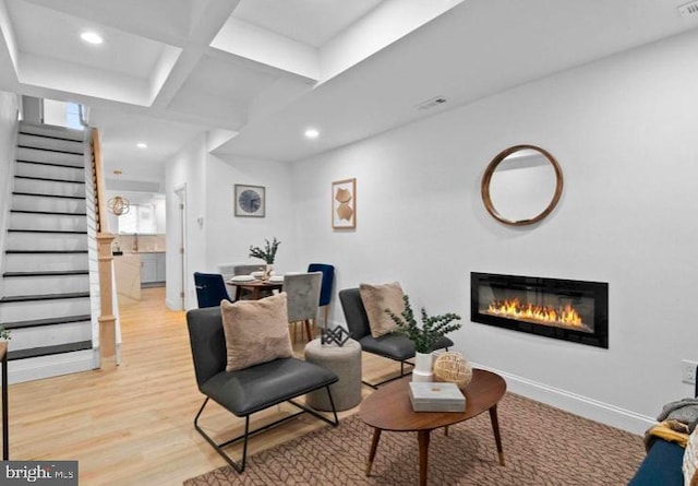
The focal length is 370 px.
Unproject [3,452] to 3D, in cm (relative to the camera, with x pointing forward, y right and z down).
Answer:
(196, -182, 111)

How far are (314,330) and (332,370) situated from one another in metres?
2.40

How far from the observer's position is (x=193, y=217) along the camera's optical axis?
225 inches

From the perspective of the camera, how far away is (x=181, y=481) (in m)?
1.95

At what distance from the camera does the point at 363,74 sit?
277 cm

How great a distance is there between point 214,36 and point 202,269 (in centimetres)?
357

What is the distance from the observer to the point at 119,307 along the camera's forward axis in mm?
6629

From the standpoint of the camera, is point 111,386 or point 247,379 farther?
point 111,386

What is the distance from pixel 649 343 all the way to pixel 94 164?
6248mm

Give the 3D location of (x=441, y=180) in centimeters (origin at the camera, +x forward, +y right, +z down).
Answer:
(363, 90, -61)

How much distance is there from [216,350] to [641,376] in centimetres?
273

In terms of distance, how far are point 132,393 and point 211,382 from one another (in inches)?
50.8

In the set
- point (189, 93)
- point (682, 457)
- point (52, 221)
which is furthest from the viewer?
point (52, 221)

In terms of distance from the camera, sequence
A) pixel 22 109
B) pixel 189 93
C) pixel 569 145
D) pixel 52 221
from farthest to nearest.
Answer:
pixel 22 109, pixel 52 221, pixel 189 93, pixel 569 145

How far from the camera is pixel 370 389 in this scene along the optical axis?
10.3 feet

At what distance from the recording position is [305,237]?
5.62 meters

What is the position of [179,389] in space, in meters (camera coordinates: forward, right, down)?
(3.15, -1.44, 1.24)

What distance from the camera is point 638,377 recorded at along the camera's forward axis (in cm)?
241

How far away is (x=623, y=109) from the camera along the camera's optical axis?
2.47m

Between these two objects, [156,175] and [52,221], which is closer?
[52,221]

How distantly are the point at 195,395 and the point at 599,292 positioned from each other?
315 centimetres

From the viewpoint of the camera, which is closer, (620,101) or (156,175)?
(620,101)

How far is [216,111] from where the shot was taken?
4.01m
